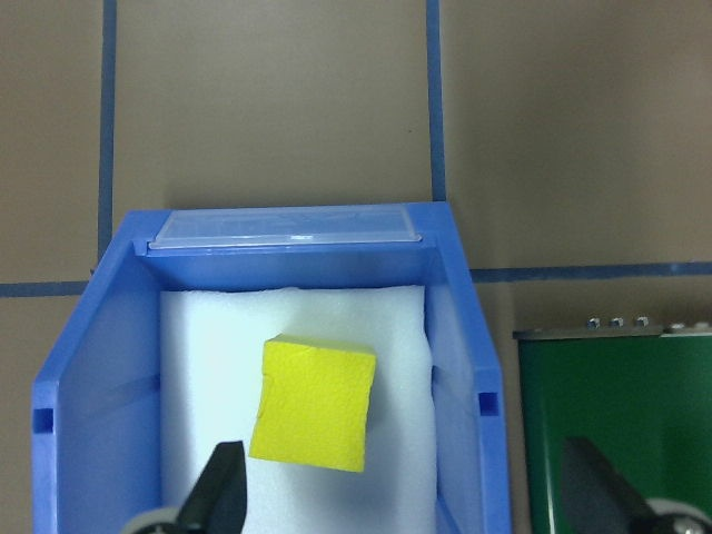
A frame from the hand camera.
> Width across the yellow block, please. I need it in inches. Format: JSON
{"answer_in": 2.2}
